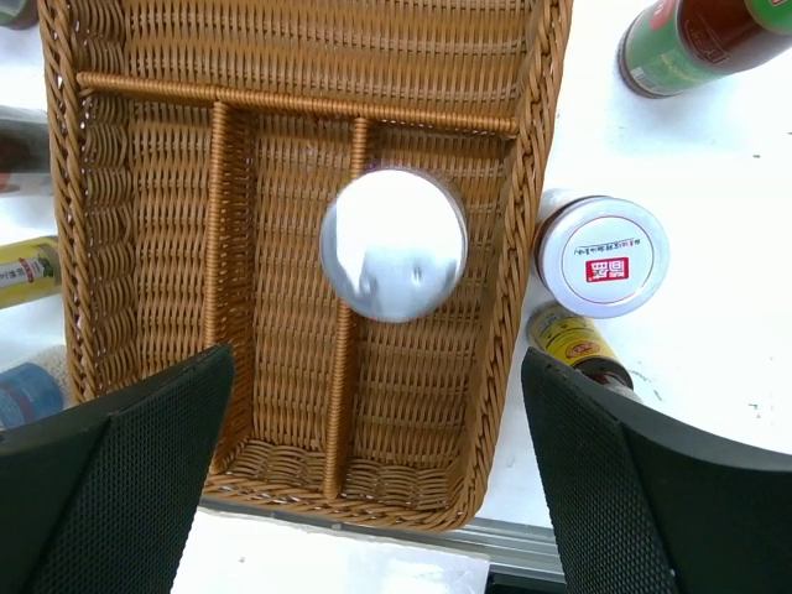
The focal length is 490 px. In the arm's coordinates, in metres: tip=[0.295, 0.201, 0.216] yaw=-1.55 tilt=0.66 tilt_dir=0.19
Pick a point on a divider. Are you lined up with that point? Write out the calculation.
Divider: at (340, 396)
Where the gripper would land if lowered vertically: (396, 317)
Error right in the image: about -0.050 m
Error up in the image: about -0.083 m
Image right, in the arm's axes = (cos(yaw), sin(yaw)) = (cos(-1.55), sin(-1.55)) = (0.021, -1.000)
Image up, in the arm's axes = (-sin(yaw), cos(yaw)) = (1.000, 0.021)
Move = error right * image right + error up * image up = -0.050 * (0.021, -1.000) + (-0.083) * (1.000, 0.021) = (-0.084, 0.048) m
Target = tip + move = (0.295, 0.201) + (-0.084, 0.048) = (0.211, 0.249) m
Length of the move = sqrt((-0.084)^2 + 0.048^2) = 0.097 m
Lined up (within 0.02 m)? 0.097 >= 0.02, so no
